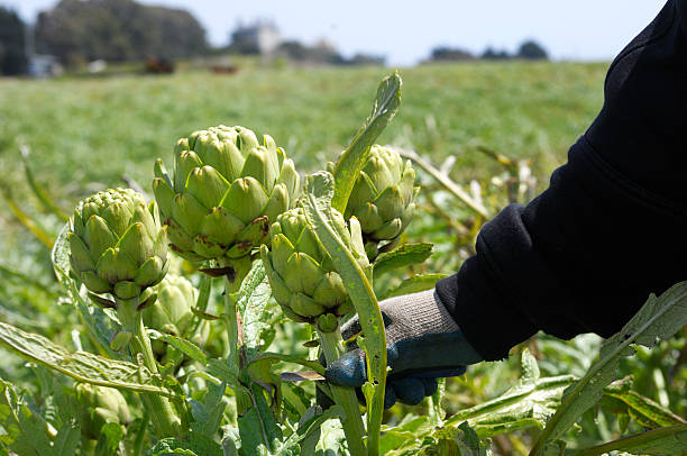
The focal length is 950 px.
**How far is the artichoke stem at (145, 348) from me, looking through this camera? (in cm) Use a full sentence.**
The camera sees the artichoke stem at (145, 348) at a depth of 83.6 centimetres.

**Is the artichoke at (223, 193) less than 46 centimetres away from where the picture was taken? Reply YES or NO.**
NO

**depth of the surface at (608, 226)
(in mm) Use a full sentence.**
The surface at (608, 226) is at a depth of 903 millimetres.

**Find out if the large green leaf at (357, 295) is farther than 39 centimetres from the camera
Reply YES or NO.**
YES

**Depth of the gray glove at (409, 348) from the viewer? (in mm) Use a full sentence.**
The gray glove at (409, 348) appears at a camera distance of 932 millimetres.

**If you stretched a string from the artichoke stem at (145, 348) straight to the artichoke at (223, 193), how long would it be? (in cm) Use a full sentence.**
The Euclidean distance from the artichoke stem at (145, 348) to the artichoke at (223, 193) measures 16.3 centimetres.

